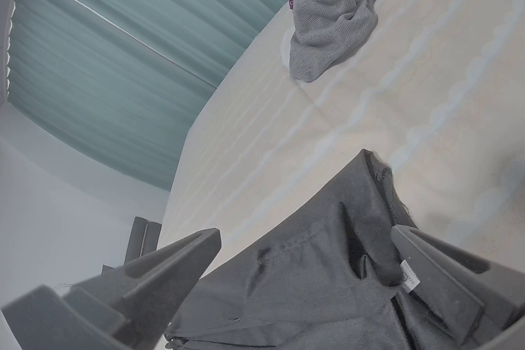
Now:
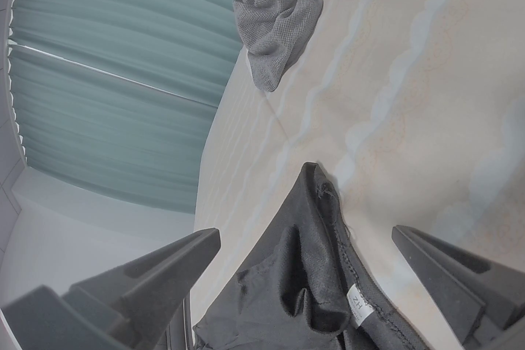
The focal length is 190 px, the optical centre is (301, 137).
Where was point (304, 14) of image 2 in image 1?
[364, 22]
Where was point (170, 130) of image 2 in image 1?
[162, 98]
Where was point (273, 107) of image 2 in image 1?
[311, 96]
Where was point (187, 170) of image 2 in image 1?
[168, 144]
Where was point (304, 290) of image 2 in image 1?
[365, 256]
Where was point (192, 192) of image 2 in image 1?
[168, 167]
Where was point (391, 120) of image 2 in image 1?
[448, 127]
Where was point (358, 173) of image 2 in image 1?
[416, 163]
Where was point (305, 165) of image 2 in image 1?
[362, 151]
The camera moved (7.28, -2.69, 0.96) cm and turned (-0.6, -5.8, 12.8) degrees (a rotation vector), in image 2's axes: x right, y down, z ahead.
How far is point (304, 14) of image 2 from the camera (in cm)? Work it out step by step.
In image 1: (364, 22)
Lens distortion: too large to triangulate
Estimated depth ≈ 22.7 cm
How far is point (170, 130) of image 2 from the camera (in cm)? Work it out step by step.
In image 1: (162, 98)
Lens distortion: too large to triangulate
Estimated depth ≈ 154.8 cm
